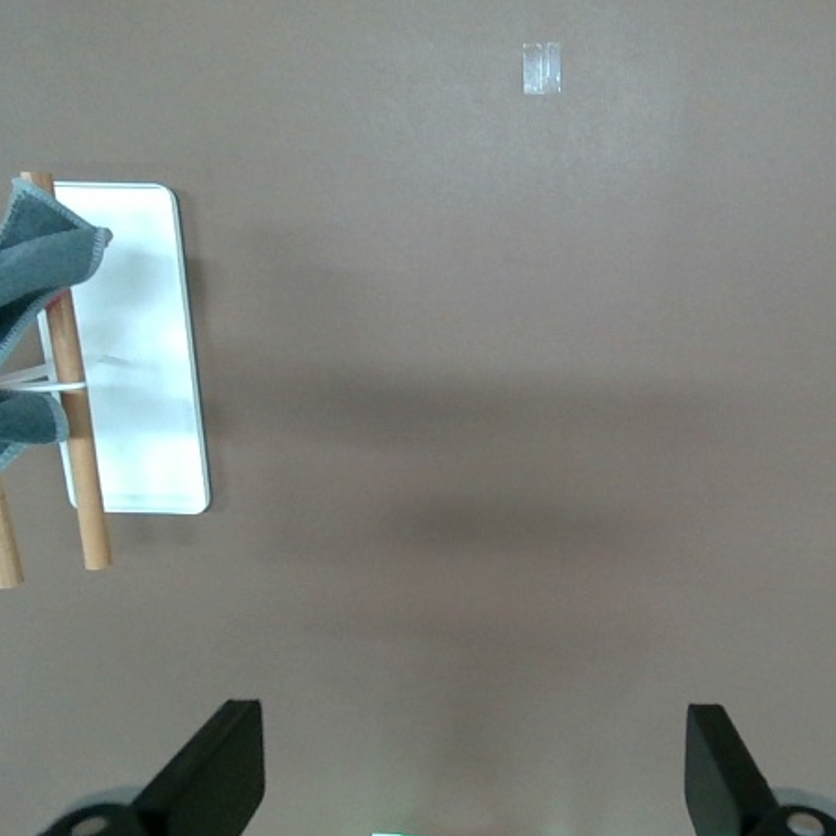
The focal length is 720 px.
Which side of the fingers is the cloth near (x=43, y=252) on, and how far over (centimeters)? 24.0 centimeters to the left
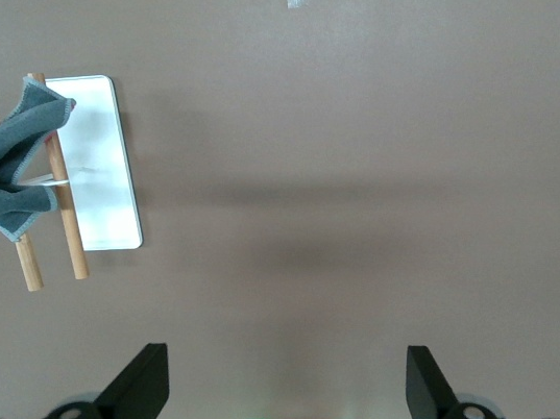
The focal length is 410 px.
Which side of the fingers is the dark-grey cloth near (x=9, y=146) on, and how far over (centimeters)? 28.9 centimeters to the left
